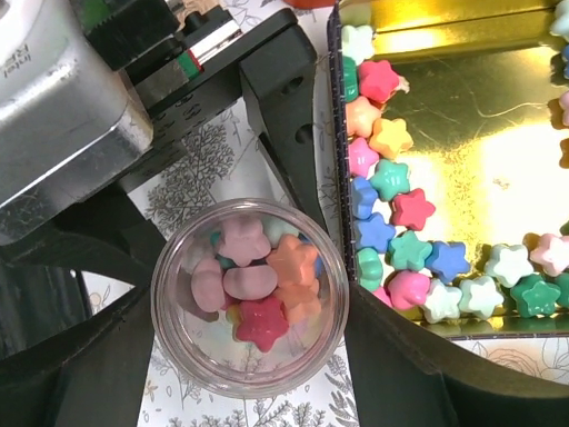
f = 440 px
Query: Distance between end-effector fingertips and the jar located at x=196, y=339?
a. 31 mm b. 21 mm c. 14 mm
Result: a. 31 mm
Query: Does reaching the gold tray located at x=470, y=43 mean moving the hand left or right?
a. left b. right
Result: b. right
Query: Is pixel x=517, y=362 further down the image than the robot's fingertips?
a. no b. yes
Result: b. yes
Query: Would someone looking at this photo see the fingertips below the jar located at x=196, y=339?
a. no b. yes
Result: a. no
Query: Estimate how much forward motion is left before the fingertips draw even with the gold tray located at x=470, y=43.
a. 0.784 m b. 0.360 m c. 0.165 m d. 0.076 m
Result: c. 0.165 m
